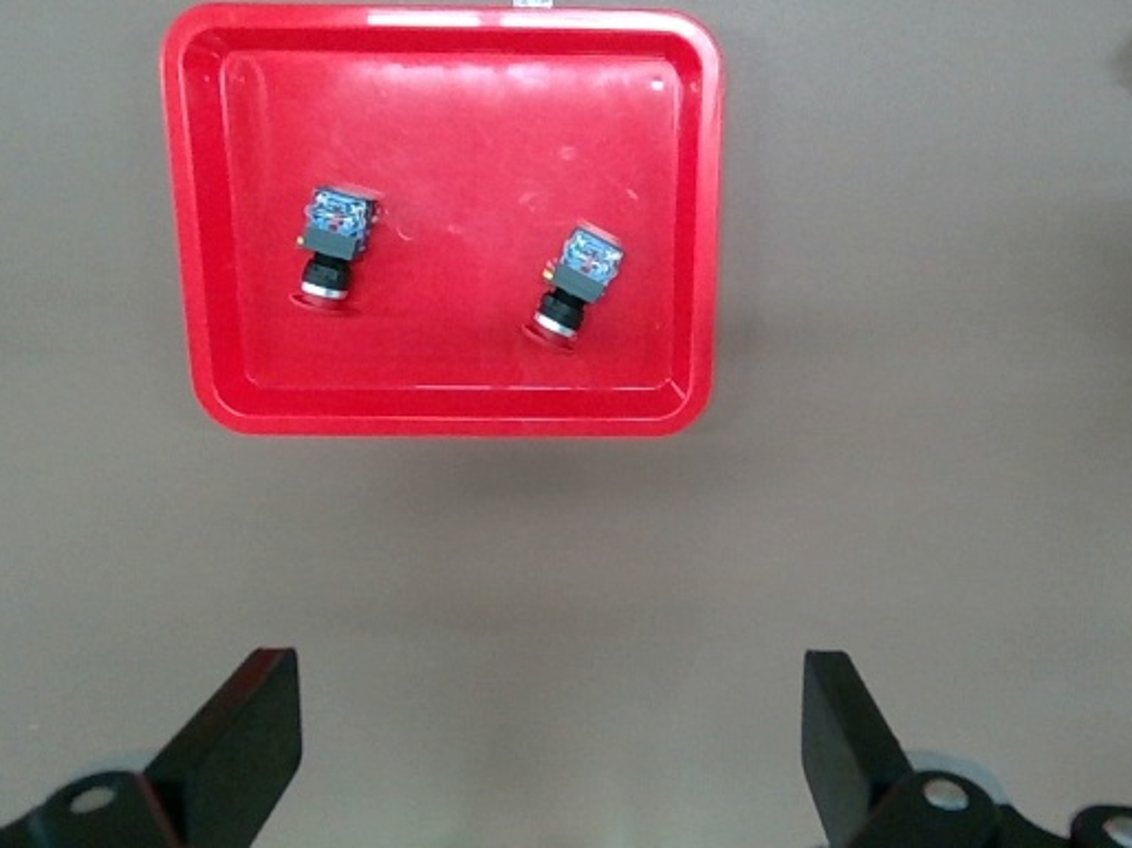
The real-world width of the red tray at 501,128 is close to 33.0 centimeters.
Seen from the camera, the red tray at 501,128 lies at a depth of 53.7 centimeters.
